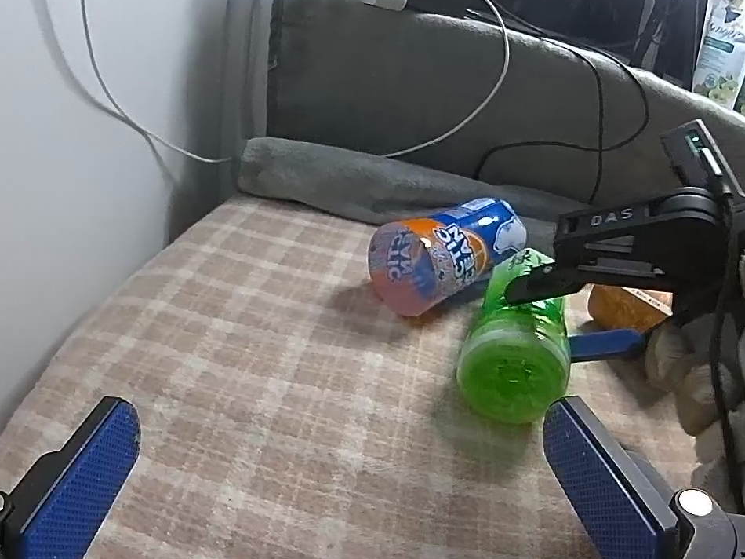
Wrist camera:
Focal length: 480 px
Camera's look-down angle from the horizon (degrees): 33 deg
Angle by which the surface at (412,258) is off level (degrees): 90 deg
